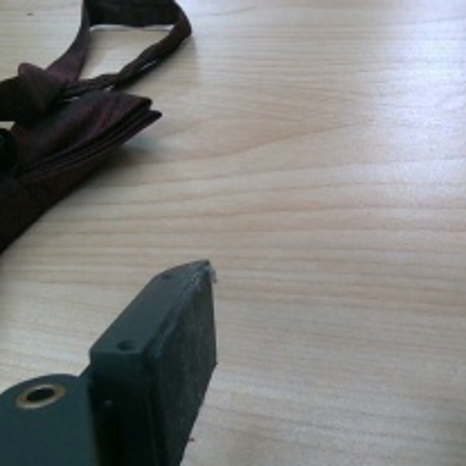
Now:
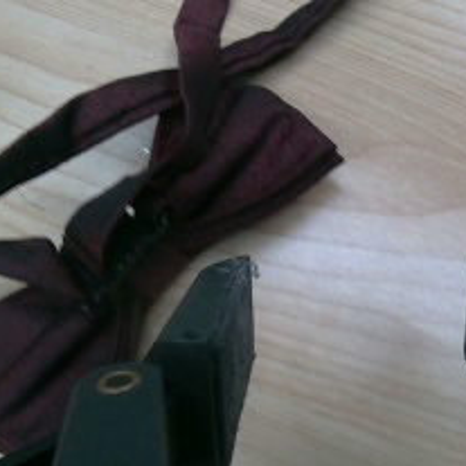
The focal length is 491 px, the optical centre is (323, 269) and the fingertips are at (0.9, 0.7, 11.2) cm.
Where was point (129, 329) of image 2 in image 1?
out of view
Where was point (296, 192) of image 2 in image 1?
[124, 139]
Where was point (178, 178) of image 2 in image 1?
[21, 133]
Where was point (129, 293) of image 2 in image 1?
out of view
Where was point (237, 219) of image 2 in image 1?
[72, 157]
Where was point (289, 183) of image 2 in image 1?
[117, 132]
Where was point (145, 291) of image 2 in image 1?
out of view
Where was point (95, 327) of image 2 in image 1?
out of view
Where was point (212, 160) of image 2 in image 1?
[52, 125]
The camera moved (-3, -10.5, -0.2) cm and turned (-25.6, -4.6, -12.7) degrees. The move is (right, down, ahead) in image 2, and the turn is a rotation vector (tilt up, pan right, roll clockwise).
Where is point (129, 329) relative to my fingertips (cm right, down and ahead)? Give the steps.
Match in image 1: out of view, so can't triangulate
Estimated depth ~ 13.2 cm
Right of the camera = (x - centre x) * depth / focal length = (129 - 323) * 13.2 / 491 = -5.2 cm
Down from the camera = (y - centre y) * depth / focal length = (329 - 269) * 13.2 / 491 = 1.6 cm
Offset = (right, down, depth) - fingertips = (-5.2, 1.6, 13.2) - (0.9, 0.7, 11.2) = (-6.1, 0.9, 2.0) cm
Between the fingers? no
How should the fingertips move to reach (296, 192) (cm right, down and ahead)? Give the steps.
Match in image 1: (124, 139)
Lens distortion: small
Without the rotation = (124, 139) rotated by (25.6, 4.6, 12.7) degrees = (189, -191)
Shift in y = -191 - 192 = -383 px
Pixels from centre = -191 - 269 = -460 px
Depth = (focal length * move down - pixels from centre * move ahead) / shift = (491 * (-10.5) - (-460) * (-0.2)) / (-383) = (-5155.5 - 92) / (-383) = -5247.5 / (-383) = 13.7 cm
Right of the camera = (x - centre x) * depth / focal length = (296 - 323) * 13.7 / 491 = -0.8 cm
Down from the camera = (y - centre y) * depth / focal length = (192 - 269) * 13.7 / 491 = -2.1 cm
Offset = (right, down, depth) - fingertips = (-0.8, -2.1, 13.7) - (0.9, 0.7, 11.2) = (-1.7, -2.8, 2.5) cm
Between the fingers? no
